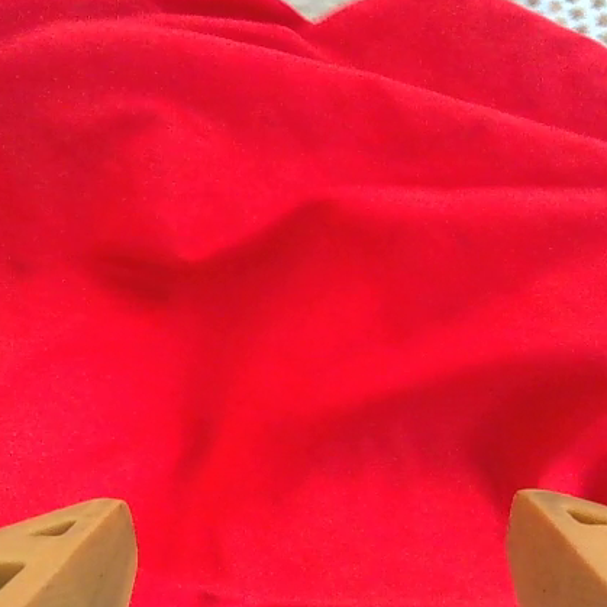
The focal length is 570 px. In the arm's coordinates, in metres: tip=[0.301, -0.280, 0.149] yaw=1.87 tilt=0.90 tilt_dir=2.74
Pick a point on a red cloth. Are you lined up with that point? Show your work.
Red cloth: at (216, 260)
Where the gripper would land, going straight down: (100, 472)
Offset right in the image ≈ 0.025 m
Offset up in the image ≈ 0.068 m
Image right, in the arm's axes = (cos(yaw), sin(yaw)) = (cos(1.87), sin(1.87)) = (-0.295, 0.956)
Image up, in the arm's axes = (-sin(yaw), cos(yaw)) = (-0.956, -0.295)
Move = offset right × image right + offset up × image up = 0.025 × (-0.295, 0.956) + 0.068 × (-0.956, -0.295) = (-0.072, 0.004) m
Target = tip + move = (0.301, -0.280) + (-0.072, 0.004) = (0.229, -0.276) m
Distance to move = √((-0.072)² + 0.004²) = 0.072 m
Lined up (within 0.02 m)? 0.072 ≥ 0.02, so no
